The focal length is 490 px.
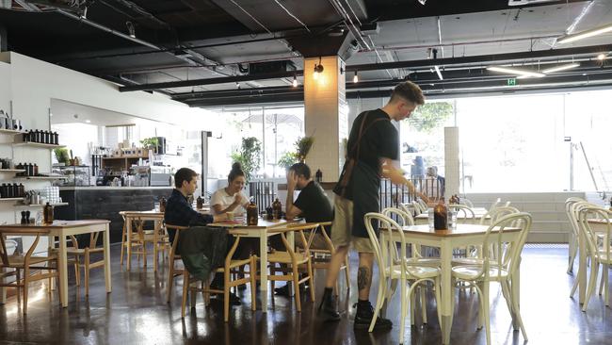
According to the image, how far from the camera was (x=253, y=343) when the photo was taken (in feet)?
11.7

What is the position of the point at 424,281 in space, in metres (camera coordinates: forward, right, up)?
(3.71, 0.89, -0.82)

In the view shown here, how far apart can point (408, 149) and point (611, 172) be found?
571cm

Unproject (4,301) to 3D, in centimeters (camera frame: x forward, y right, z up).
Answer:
(506, -309, -132)

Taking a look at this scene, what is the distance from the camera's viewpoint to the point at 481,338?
11.8 feet

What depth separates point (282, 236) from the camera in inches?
175

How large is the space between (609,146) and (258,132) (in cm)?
1092

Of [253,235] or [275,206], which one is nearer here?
[253,235]

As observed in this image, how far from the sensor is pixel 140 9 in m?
8.45

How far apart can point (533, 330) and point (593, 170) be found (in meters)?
11.6

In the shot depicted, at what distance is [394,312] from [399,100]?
1.91 meters

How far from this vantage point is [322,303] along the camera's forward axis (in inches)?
166

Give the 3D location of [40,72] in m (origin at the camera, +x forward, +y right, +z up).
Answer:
(9.48, -5.10, 1.92)

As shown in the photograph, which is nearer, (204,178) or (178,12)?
(178,12)

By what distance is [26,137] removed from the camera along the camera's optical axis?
28.1 ft

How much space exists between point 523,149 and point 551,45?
4623mm

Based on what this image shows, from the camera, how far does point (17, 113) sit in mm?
8797

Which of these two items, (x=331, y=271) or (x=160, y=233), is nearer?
(x=331, y=271)

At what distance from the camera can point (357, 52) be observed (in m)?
10.4

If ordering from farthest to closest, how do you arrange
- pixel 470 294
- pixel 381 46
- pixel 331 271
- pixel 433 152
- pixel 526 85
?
1. pixel 433 152
2. pixel 526 85
3. pixel 381 46
4. pixel 470 294
5. pixel 331 271

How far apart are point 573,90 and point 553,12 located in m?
5.64

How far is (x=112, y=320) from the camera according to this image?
4.31 metres

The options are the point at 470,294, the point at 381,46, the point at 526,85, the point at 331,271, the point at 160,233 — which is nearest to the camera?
the point at 331,271
